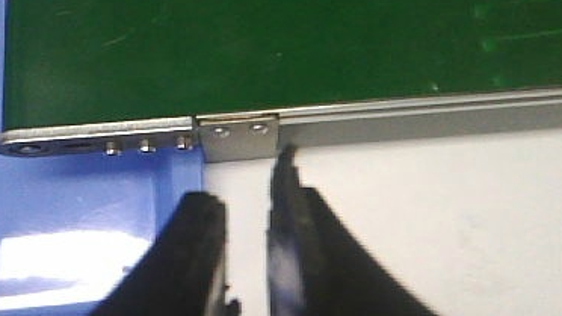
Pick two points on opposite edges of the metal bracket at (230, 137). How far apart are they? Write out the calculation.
Actual span ≈ 3.4 cm
Endpoints: (198, 139), (278, 135)
Span in the image = sqrt((278 - 198)^2 + (139 - 135)^2) = 80 px
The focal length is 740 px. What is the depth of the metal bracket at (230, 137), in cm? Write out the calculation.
Depth = focal length * actual span / span in the image = 740 * 3.4 / 80 = 31.4 cm
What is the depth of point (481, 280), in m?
0.34
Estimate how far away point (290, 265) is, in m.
0.10
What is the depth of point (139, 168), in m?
0.35
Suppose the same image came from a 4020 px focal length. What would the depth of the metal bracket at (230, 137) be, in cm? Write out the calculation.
Depth = focal length * actual span / span in the image = 4020 * 3.4 / 80 = 170.8 cm
